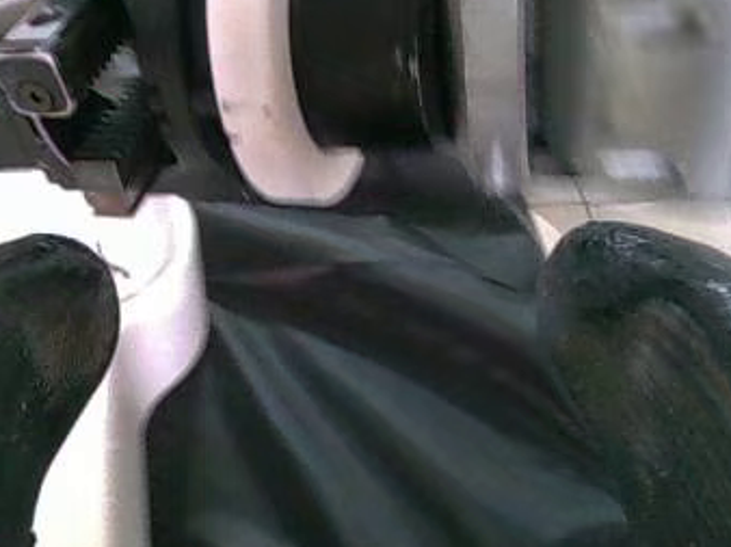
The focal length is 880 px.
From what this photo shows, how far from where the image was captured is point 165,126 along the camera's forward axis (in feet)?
0.419

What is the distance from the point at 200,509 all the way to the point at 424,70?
0.187 metres

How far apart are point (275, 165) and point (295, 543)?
0.539 feet

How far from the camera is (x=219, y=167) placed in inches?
5.15

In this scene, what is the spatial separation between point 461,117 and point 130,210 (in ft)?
0.170

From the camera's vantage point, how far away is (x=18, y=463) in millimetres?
70

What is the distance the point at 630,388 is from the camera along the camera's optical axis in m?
0.084

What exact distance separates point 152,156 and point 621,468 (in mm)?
79

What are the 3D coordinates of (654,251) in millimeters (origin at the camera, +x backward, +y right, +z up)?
(-86, 27, 2)

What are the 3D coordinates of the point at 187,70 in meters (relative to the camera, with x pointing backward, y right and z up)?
(-0.119, -0.025, 0.028)

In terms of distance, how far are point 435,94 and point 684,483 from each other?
59 mm

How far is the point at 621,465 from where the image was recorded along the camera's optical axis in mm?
86

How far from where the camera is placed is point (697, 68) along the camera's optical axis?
0.344ft

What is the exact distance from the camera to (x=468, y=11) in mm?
108

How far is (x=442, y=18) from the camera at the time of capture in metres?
0.111

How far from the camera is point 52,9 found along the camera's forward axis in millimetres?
114

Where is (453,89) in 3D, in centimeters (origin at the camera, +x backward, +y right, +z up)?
(-11.6, 1.1, 2.4)
